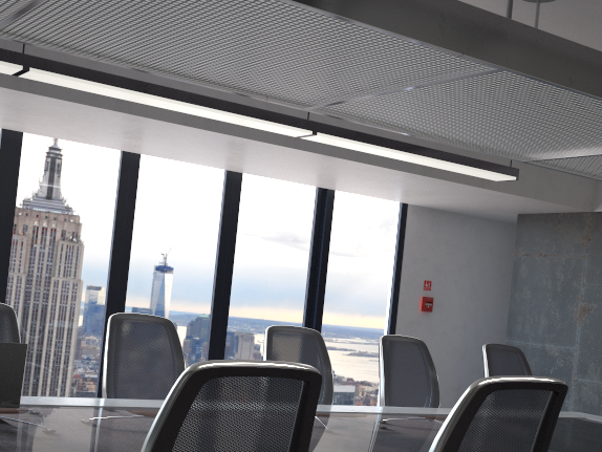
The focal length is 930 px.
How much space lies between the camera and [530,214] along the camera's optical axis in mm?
10326

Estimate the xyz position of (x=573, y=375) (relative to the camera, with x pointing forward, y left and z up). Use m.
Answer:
(9.56, -2.78, -1.54)

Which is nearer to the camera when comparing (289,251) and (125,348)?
(125,348)

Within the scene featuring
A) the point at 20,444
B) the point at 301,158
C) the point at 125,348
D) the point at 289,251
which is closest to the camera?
the point at 20,444

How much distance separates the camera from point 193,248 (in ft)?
30.2

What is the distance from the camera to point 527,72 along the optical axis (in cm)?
375

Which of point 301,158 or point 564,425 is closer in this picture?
point 564,425

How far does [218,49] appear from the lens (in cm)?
387

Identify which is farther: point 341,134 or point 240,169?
point 240,169

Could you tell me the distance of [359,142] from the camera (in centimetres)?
656

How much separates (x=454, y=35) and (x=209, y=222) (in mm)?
6004

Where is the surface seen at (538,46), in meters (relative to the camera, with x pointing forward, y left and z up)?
(3.79, -0.94, 0.71)

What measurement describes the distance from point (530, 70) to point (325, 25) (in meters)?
0.90

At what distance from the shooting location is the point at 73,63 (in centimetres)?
647

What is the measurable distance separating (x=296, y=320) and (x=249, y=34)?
6536 millimetres

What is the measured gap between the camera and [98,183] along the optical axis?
862 cm

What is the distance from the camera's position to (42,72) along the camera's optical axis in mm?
5249

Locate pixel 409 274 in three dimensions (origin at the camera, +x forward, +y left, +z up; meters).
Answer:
(10.70, -1.24, -0.56)

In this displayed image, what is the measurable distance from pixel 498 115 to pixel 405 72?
2.76 feet

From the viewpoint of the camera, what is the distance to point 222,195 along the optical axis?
370 inches

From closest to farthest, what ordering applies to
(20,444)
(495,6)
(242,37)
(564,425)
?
(20,444) < (242,37) < (564,425) < (495,6)

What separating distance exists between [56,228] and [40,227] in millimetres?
147

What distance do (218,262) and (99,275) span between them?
1287 millimetres
